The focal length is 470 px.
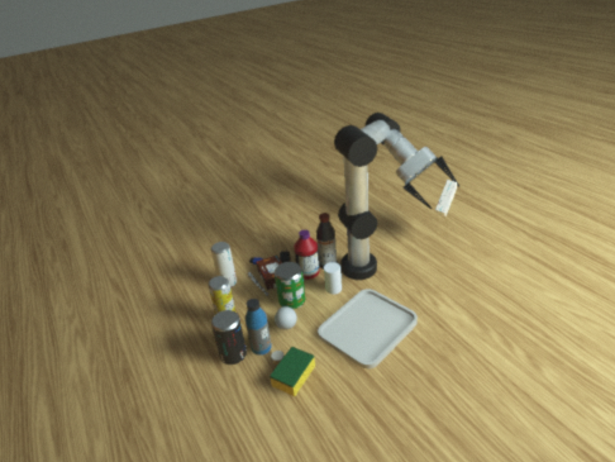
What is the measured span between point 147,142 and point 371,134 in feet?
4.842

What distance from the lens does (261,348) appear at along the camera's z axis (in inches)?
45.21

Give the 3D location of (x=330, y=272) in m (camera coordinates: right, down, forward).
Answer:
(0.062, 0.111, 1.271)

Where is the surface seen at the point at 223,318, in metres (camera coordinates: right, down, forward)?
(-0.195, 0.201, 1.100)

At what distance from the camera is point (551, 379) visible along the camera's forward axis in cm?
104.7

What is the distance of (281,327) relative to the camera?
1.196 m

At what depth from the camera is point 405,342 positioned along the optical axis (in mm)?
1159

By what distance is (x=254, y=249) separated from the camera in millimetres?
1510

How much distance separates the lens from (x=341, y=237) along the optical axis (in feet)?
5.014

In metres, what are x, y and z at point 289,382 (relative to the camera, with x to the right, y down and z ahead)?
(-0.041, 0.329, 1.045)

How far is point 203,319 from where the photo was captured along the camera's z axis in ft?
4.182

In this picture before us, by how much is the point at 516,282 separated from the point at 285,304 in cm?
62.6

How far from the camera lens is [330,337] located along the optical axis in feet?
3.890

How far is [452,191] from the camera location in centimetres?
132.9

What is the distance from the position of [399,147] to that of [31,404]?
115.6 cm

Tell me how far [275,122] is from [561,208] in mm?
1381
